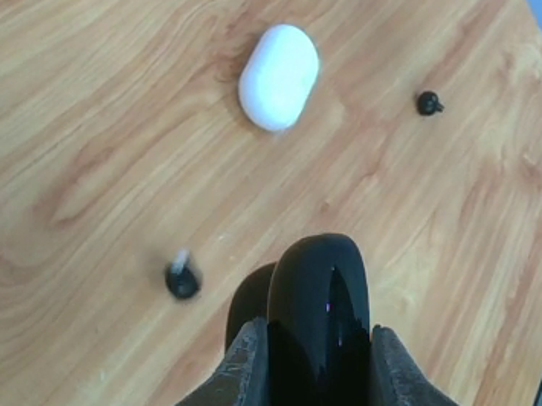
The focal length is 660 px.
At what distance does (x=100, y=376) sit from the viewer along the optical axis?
0.930ft

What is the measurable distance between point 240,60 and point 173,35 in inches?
1.72

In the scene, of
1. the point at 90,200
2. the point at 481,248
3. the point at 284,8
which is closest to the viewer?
the point at 90,200

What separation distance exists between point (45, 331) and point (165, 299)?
59 mm

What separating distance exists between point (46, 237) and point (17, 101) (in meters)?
0.058

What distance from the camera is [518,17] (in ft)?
2.133

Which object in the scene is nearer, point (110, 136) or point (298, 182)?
point (110, 136)

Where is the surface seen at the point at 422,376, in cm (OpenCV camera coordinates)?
(2.6, 3.0, 11.0)

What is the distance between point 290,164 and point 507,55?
0.329 m

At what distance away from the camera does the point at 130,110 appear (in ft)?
1.069

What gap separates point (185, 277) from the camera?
1.052ft

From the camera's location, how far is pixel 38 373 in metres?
0.267

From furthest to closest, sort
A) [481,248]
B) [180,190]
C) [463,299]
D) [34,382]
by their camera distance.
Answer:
[481,248]
[463,299]
[180,190]
[34,382]

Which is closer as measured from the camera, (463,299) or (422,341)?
(422,341)

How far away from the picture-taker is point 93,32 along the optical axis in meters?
0.322

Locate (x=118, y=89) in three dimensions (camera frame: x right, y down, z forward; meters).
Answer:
(-0.071, -0.053, 0.324)

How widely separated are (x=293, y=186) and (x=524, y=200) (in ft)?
0.942

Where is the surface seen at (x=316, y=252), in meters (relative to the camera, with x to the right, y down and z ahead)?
(0.010, 0.011, 0.146)

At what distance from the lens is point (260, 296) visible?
0.166m

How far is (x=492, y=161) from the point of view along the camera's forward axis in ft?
1.822

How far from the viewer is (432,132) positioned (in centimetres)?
50.1

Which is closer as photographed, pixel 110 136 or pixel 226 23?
pixel 110 136

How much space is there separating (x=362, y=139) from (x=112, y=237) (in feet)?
0.650
